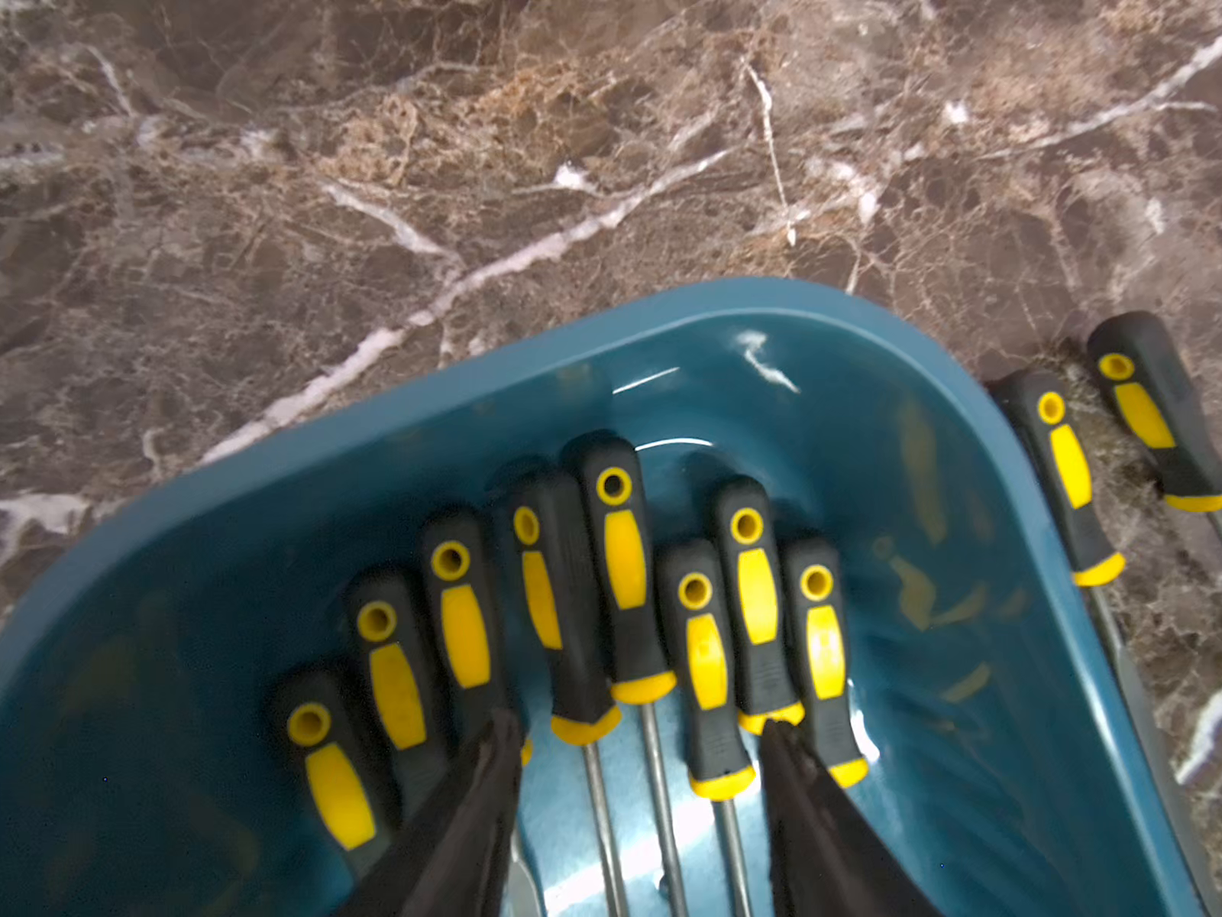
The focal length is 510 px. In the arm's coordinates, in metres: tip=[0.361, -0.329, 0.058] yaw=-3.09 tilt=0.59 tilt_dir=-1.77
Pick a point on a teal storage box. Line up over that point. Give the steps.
Teal storage box: at (111, 794)
Going straight down, the gripper lands at: (617, 693)
Error right in the picture ~ -0.085 m
Error up in the picture ~ -0.001 m
Picture right, in the arm's axes = (cos(yaw), sin(yaw)) = (cos(-3.09), sin(-3.09)) = (-0.999, -0.052)
Picture up, in the arm's axes = (-sin(yaw), cos(yaw)) = (0.052, -0.999)
Move = error right * picture right + error up * picture up = -0.085 * (-0.999, -0.052) + (-0.001) * (0.052, -0.999) = (0.085, 0.005) m
New position = tip + move = (0.361, -0.329) + (0.085, 0.005) = (0.446, -0.324) m
Distance to move = sqrt(0.085**2 + 0.005**2) = 0.085 m
Lined up to begin with (within 0.02 m)? 0.085 >= 0.02, so no
